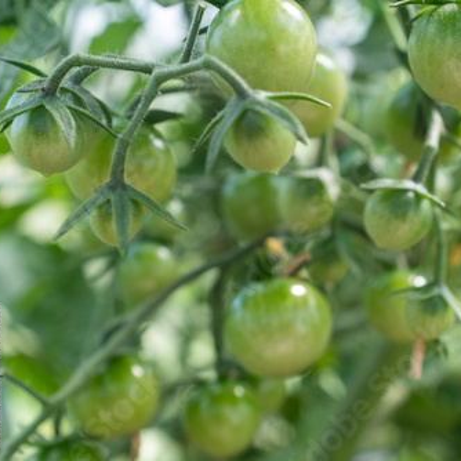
What's the z-distance of the green tomato at pixel [137, 166] from the camera? Roughly is fine. Use a full sentence.
Answer: The z-distance from the camera to the green tomato at pixel [137, 166] is 28 centimetres.
From where the camera stands, is the point at [131, 392] or the green sepal at pixel [61, 118] closer? Use a full sentence.
Answer: Comparing the point at [131, 392] and the green sepal at pixel [61, 118], the smaller distance from the camera belongs to the green sepal at pixel [61, 118].
need distance the green tomato at pixel [137, 166] to the point at [229, 391]
Roughly is fine. Use a full sentence.
Answer: The green tomato at pixel [137, 166] and the point at [229, 391] sit about 10 centimetres from each other.
